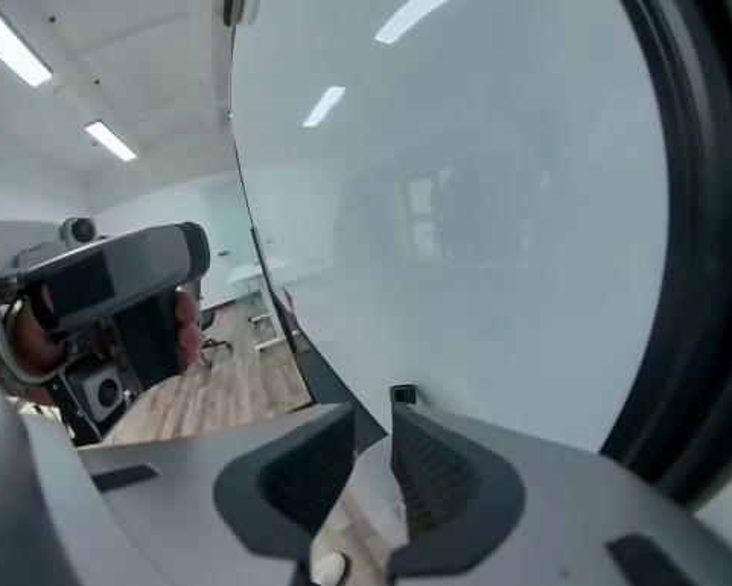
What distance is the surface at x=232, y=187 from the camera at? 3.82 meters.
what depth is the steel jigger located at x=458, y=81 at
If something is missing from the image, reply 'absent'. absent
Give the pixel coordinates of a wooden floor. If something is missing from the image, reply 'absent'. x=225, y=391
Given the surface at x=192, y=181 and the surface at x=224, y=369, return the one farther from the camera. The surface at x=192, y=181.
